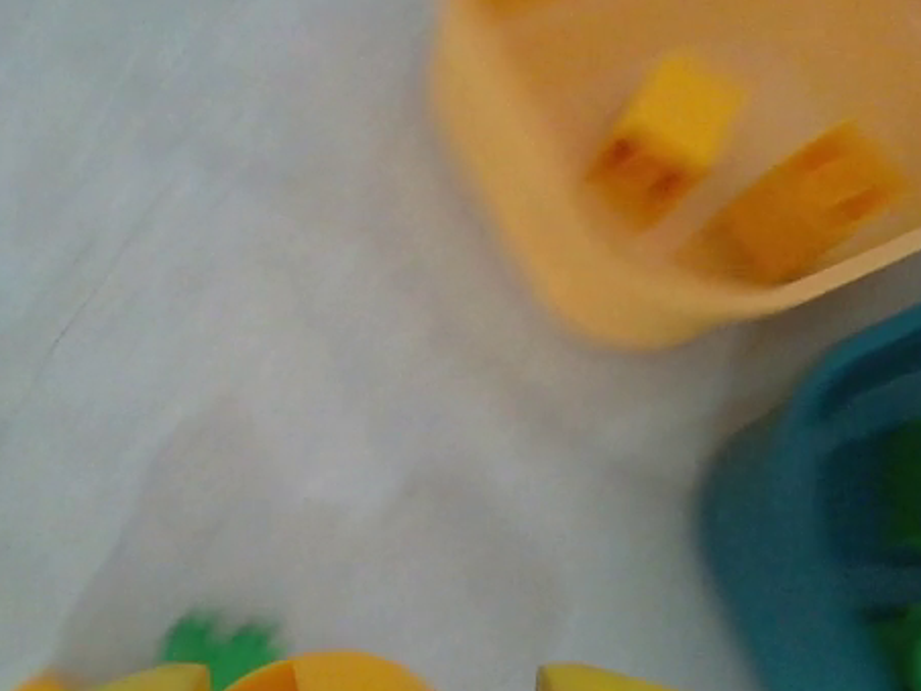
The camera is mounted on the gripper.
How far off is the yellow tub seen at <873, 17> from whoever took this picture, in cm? 32.9
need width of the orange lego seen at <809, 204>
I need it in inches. 1.2
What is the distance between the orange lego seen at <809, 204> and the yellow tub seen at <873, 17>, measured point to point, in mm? 142
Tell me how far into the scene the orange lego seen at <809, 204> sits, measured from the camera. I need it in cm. 25.3
